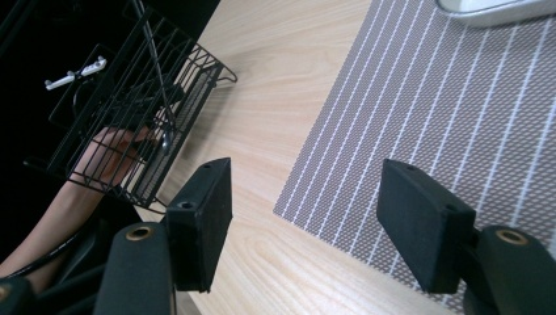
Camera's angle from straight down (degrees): 54
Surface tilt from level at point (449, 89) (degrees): 0
